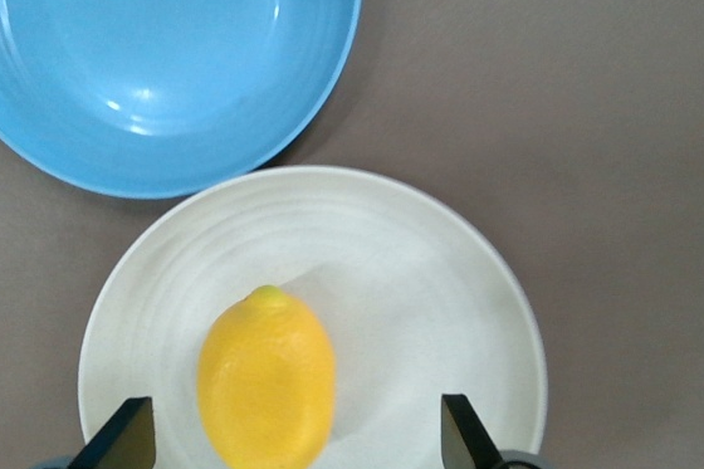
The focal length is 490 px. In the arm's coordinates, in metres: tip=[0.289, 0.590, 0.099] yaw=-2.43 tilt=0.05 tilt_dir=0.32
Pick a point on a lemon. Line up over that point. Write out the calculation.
Lemon: at (267, 362)
Where the gripper would land: (308, 358)
Gap right in the image ≈ -0.017 m
Gap up in the image ≈ 0.000 m
Image right, in the arm's axes = (cos(yaw), sin(yaw)) = (cos(-2.43), sin(-2.43)) = (-0.757, -0.653)
Image up, in the arm's axes = (-sin(yaw), cos(yaw)) = (0.653, -0.757)
Move = gap right * image right + gap up * image up = -0.017 * (-0.757, -0.653) + 0.000 * (0.653, -0.757) = (0.013, 0.011) m
Goal = tip + move = (0.289, 0.590) + (0.013, 0.011) = (0.302, 0.601) m
Length of the move = sqrt(0.013^2 + 0.011^2) = 0.017 m
Lined up to begin with (within 0.02 m)? 0.017 < 0.02, so yes
